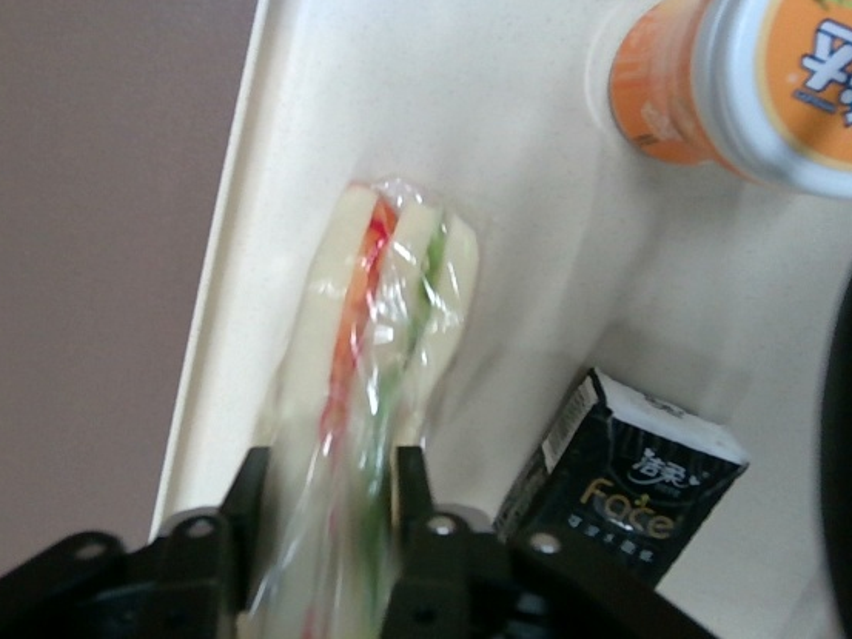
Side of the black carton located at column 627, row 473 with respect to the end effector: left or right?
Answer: right
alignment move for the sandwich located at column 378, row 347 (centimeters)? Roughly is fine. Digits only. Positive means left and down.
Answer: [-1, -3]
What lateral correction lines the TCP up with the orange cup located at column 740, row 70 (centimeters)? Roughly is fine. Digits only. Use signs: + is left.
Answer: -8
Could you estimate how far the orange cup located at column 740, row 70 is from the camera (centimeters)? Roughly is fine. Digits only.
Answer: 11
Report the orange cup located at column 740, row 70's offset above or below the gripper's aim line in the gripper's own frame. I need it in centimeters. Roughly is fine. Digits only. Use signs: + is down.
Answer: -10
